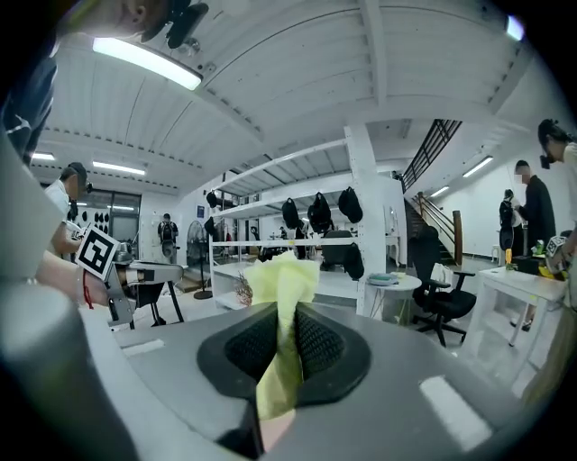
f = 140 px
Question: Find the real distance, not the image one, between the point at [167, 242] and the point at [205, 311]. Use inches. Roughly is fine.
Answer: 95 in.

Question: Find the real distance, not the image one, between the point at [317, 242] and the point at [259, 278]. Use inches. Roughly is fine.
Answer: 39 in.

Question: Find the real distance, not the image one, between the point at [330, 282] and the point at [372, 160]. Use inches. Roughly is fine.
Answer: 53 in.

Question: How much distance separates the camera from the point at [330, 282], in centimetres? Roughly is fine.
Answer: 121 cm.

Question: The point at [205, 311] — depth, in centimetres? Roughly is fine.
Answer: 168 cm.

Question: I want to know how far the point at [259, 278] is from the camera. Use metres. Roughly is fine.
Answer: 0.13 m.

